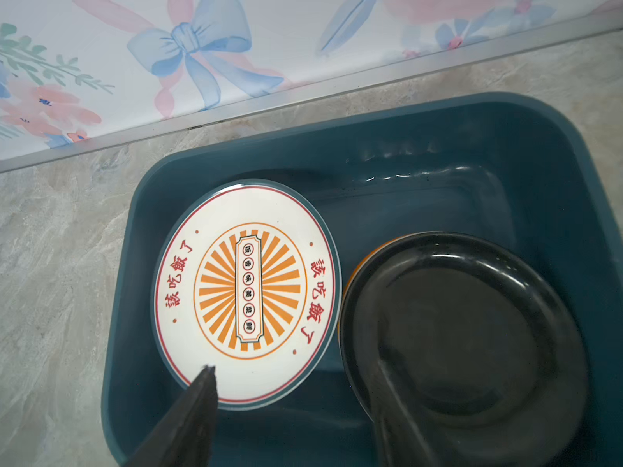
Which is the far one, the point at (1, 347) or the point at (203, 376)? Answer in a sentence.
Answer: Comparing how far the point at (1, 347) and the point at (203, 376) are from the camera, the farther is the point at (1, 347).
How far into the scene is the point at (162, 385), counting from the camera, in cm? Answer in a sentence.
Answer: From the lens, the point at (162, 385) is about 24.4 centimeters away.
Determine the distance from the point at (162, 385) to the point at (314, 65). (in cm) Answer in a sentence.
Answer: The point at (162, 385) and the point at (314, 65) sit about 36.8 centimeters from each other.
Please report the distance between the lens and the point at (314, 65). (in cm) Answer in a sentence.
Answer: In this image, the depth of the point at (314, 65) is roughly 32.0 centimeters.
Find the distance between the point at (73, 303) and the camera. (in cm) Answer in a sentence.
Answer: In this image, the depth of the point at (73, 303) is roughly 31.3 centimeters.
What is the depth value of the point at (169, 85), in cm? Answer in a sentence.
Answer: The depth of the point at (169, 85) is 33.1 centimeters.
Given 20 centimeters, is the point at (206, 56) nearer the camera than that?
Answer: no
